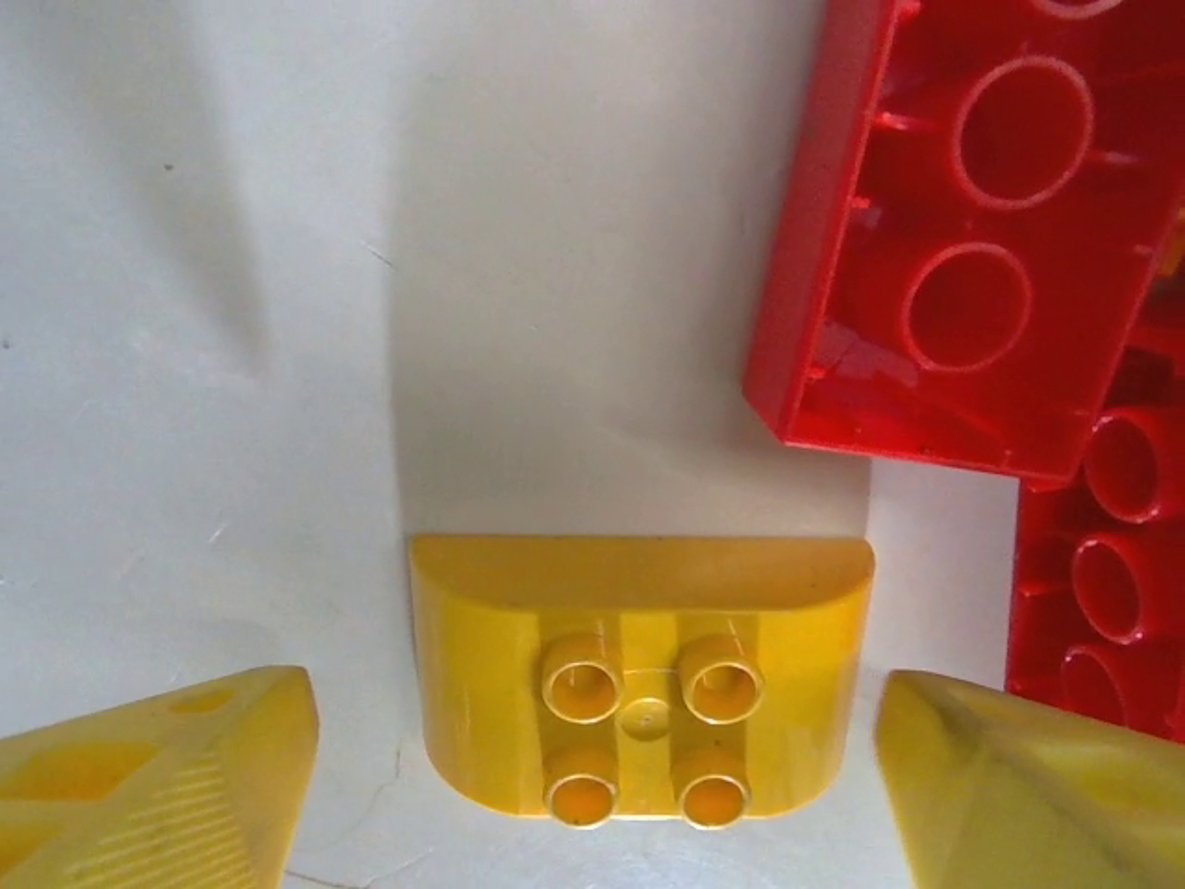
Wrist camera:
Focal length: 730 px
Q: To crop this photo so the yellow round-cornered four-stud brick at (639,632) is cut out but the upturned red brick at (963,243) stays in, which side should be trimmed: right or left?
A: left
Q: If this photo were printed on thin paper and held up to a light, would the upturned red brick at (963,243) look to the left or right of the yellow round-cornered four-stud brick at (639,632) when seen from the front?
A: right
